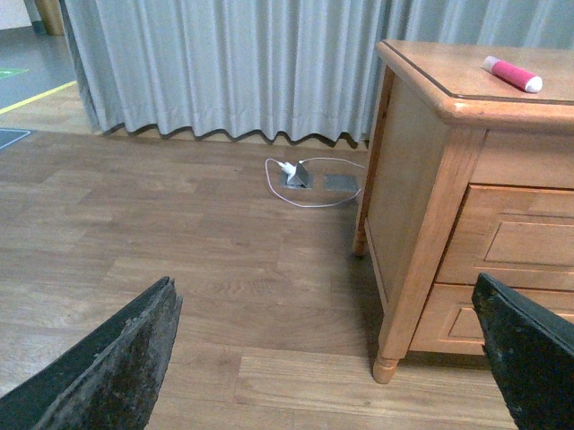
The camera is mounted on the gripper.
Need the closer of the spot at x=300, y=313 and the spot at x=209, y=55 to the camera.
the spot at x=300, y=313
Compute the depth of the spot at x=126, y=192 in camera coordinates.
about 125 centimeters
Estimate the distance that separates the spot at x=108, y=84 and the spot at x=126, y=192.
about 62 centimeters
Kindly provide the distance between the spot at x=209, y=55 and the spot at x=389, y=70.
about 101 centimeters
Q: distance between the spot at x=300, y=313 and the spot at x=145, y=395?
about 75 centimeters
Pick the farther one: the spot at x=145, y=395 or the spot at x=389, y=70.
the spot at x=389, y=70
